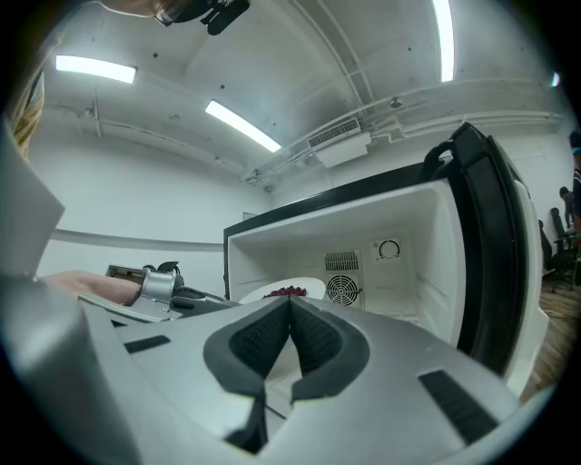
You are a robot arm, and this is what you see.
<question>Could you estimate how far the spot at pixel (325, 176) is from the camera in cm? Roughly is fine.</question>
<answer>273 centimeters</answer>
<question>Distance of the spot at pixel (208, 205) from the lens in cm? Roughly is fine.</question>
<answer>234 centimeters</answer>
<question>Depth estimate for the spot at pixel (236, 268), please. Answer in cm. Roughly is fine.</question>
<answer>29 centimeters</answer>
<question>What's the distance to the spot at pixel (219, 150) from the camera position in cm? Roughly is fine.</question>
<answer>215 centimeters</answer>
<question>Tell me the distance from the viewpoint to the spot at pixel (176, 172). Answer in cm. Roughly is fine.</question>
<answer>190 centimeters</answer>
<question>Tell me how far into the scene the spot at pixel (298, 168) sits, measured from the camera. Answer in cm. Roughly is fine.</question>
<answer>303 centimeters</answer>
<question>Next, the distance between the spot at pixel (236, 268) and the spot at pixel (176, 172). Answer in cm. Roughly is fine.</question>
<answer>271 centimeters</answer>
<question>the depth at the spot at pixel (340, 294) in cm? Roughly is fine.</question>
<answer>31 centimeters</answer>
